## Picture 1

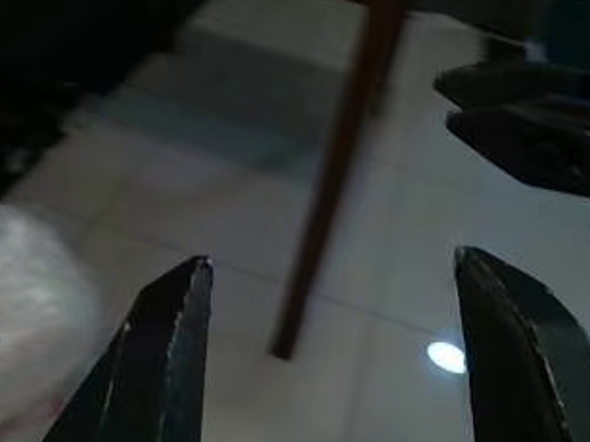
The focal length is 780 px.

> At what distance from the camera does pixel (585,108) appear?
about 249 millimeters
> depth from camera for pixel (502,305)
about 94 millimeters
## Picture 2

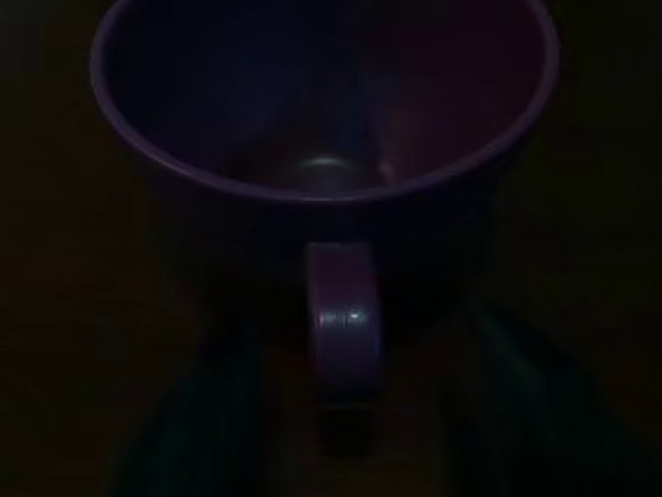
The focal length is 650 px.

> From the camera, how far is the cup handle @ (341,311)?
about 98 millimeters
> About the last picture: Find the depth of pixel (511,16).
about 143 millimeters
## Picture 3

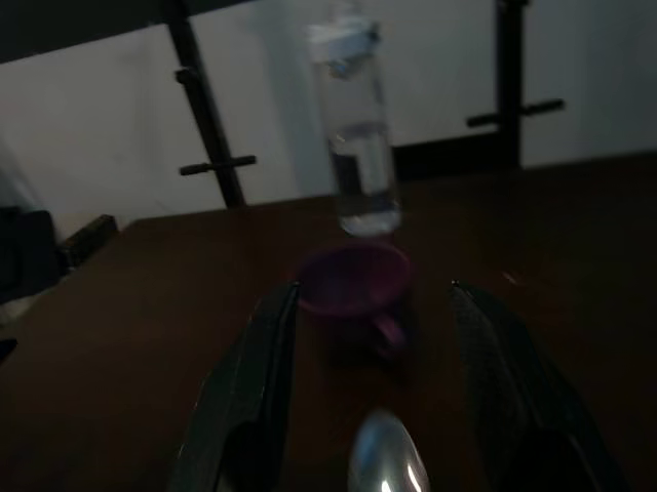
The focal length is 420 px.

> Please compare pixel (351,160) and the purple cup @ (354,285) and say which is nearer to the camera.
the purple cup @ (354,285)
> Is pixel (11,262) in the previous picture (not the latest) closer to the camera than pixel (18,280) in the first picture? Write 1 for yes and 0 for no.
1
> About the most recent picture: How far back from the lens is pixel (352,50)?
about 385 millimeters
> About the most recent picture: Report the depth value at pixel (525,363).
about 76 millimeters
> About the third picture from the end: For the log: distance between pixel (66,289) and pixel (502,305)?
about 924 millimeters
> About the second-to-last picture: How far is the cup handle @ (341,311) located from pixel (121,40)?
about 85 millimeters
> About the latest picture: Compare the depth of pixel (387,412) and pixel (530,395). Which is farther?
pixel (387,412)
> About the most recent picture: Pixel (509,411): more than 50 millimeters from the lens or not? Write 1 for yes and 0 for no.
1
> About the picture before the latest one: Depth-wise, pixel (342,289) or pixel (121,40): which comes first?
pixel (342,289)
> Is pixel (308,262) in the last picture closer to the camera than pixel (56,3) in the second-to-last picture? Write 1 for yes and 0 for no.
0
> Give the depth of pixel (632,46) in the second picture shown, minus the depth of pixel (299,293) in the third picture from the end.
-910 millimeters
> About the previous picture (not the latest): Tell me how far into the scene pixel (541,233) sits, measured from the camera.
about 206 millimeters
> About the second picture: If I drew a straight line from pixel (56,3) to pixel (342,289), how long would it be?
about 262 millimeters
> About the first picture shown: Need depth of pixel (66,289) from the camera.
about 961 millimeters
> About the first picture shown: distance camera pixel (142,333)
about 86 millimeters
